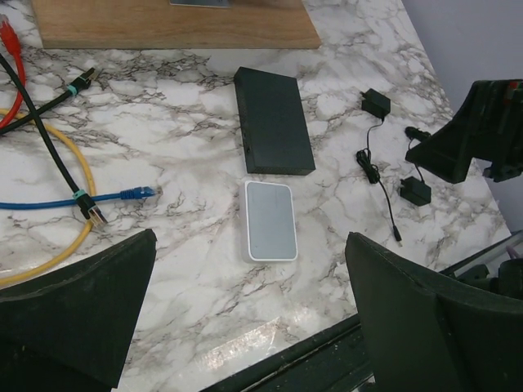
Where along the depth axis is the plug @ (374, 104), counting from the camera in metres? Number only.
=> 0.585
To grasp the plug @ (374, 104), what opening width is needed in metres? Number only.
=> 0.040
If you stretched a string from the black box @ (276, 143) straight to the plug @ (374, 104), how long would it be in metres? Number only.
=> 0.250
